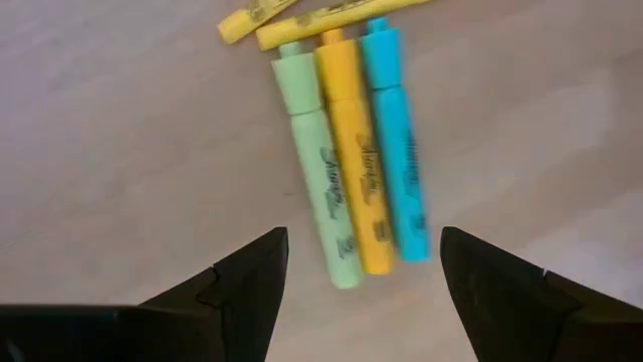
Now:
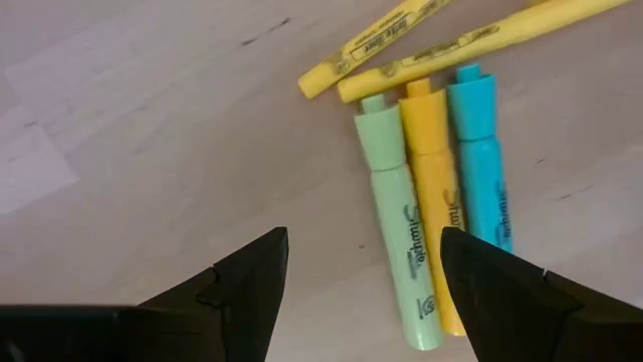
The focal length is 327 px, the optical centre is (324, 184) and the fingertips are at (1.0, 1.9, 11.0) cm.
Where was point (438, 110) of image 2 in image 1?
[350, 58]
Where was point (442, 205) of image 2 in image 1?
[356, 148]
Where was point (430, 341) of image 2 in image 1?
[349, 279]
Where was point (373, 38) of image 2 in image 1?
out of view
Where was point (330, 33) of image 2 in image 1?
out of view
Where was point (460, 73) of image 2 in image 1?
[370, 26]
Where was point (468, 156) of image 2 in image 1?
[380, 104]
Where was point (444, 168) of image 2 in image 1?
[357, 113]
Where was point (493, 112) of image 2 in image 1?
[400, 62]
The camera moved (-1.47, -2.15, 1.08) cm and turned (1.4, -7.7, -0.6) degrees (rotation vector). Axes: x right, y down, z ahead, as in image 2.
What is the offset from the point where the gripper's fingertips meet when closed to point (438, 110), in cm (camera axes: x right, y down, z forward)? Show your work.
Same point in image 1: (350, 58)
Lens distortion: small
With the camera's turn undone = (350, 58) rotated by (-1.4, 7.7, 0.6) degrees = (396, 65)
Disparity in y = 65 - 110 = -45 px
Pixels from centre = 65 - 184 = -119 px
Depth = (focal length × move down - pixels from centre × move ahead) / disparity = (327 × (-2.15) - (-119) × 1.08) / (-45) = (-703.05 - (-128.52)) / (-45) = -574.53 / (-45) = 12.8 cm
Right of the camera = (x - centre x) × depth / focal length = (438 - 324) × 12.8 / 327 = 4.5 cm
Down from the camera = (y - centre y) × depth / focal length = (110 - 184) × 12.8 / 327 = -2.9 cm
From the fingertips = (right, down, depth) - fingertips = (4.5, -2.9, 12.8) - (1.0, 1.9, 11.0) = (3.5, -4.8, 1.8) cm
Is that point where the fingertips would close? no
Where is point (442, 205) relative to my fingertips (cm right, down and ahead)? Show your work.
Same point in image 1: (356, 148)
Lens distortion: small
With the camera's turn undone = (356, 148) rotated by (-1.4, 7.7, 0.6) degrees = (401, 156)
Disparity in y = 156 - 205 = -49 px
Pixels from centre = 156 - 184 = -28 px
Depth = (focal length × move down - pixels from centre × move ahead) / disparity = (327 × (-2.15) - (-28) × 1.08) / (-49) = (-703.05 - (-30.24)) / (-49) = -672.81 / (-49) = 13.7 cm
Right of the camera = (x - centre x) × depth / focal length = (442 - 324) × 13.7 / 327 = 4.9 cm
Down from the camera = (y - centre y) × depth / focal length = (205 - 184) × 13.7 / 327 = 0.9 cm
From the fingertips = (right, down, depth) - fingertips = (4.9, 0.9, 13.7) - (1.0, 1.9, 11.0) = (3.9, -1.0, 2.7) cm
Is that point where the fingertips would close? no
